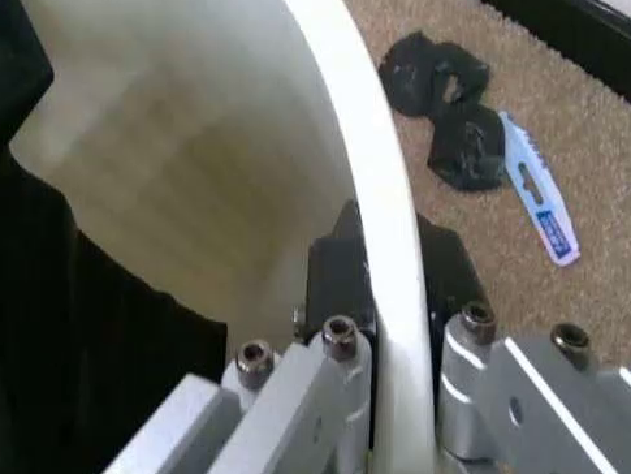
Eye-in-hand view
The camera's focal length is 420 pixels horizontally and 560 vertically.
### camera to pixel (625, 201) distance pls
A rough figure will do. Reply in plain English.
Estimated at 30 cm.

### In the actual world, pixel (87, 163) is how far from pixel (621, 11)? A rough figure will do. Reply in plain English.
Approximately 35 cm.

### What's the depth to pixel (348, 360)? A rough figure will do. Reply in plain English.
Pixel (348, 360) sits about 9 cm away.

### distance camera pixel (90, 142)
A rough figure will do. Reply in plain English.
Somewhere near 20 cm.

